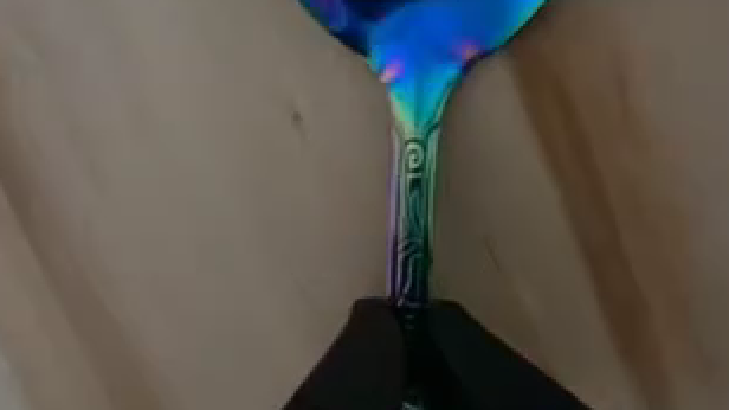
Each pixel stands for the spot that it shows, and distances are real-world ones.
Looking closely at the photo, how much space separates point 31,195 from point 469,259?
2.63 inches

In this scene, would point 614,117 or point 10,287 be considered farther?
point 10,287

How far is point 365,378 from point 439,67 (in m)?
0.04

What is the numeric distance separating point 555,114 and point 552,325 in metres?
0.03

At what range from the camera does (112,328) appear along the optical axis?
0.12 metres

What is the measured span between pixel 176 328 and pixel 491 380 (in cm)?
5.5

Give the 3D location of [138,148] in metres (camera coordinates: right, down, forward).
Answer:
(-0.033, -0.008, 0.112)

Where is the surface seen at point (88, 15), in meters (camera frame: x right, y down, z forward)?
(-0.040, -0.027, 0.110)

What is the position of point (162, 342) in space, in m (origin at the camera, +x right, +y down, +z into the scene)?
(-0.031, 0.021, 0.116)

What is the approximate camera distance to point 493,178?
10.3 centimetres

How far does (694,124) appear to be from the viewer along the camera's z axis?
0.321 feet

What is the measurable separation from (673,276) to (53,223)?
9.0 centimetres

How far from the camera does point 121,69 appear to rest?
0.363 feet

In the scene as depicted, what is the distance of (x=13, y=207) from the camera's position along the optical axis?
4.62 inches

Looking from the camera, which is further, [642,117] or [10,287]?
[10,287]

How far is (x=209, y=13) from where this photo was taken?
0.11 m

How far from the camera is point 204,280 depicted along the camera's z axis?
11.3 centimetres

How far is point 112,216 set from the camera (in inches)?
4.51

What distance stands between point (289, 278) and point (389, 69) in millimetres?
33

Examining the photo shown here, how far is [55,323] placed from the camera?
0.12 meters
